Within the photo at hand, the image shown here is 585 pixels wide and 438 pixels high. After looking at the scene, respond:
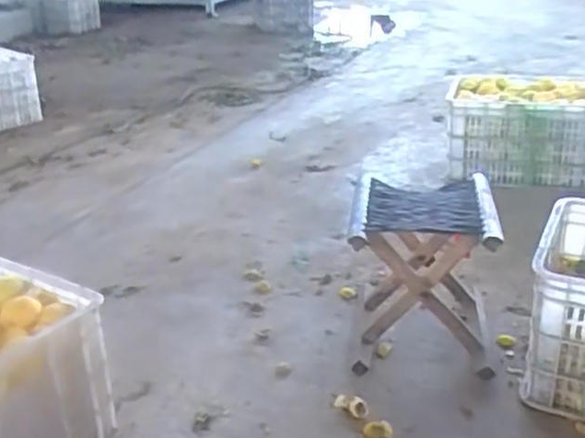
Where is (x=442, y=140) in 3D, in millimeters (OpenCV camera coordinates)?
(587, -308, 2815)

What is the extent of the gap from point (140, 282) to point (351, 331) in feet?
1.967

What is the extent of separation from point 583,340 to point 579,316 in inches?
2.09

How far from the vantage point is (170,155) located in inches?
106.44

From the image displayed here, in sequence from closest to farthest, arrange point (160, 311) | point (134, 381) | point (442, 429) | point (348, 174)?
point (442, 429) → point (134, 381) → point (160, 311) → point (348, 174)

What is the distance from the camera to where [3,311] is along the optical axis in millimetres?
1220

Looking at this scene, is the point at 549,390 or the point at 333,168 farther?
the point at 333,168

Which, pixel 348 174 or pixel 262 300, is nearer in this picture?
pixel 262 300

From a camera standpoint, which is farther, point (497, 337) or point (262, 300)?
point (262, 300)

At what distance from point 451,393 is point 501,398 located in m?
0.093

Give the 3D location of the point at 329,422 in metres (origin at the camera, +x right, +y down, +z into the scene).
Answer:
(0.068, 0.375, 1.331)

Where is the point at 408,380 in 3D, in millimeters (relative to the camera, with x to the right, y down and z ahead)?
(229, 319, 1424)

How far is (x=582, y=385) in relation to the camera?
126.8 cm

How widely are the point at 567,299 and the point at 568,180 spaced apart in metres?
1.236

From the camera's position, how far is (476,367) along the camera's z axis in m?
1.412

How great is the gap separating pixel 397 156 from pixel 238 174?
2.052ft

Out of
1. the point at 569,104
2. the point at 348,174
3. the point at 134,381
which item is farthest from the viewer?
the point at 348,174

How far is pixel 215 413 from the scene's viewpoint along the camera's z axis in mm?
1349

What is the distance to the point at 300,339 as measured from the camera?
1540 mm

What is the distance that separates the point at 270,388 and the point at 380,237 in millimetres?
370

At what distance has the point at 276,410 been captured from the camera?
1363 millimetres

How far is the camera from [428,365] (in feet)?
4.756

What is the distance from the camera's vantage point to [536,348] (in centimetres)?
128.4
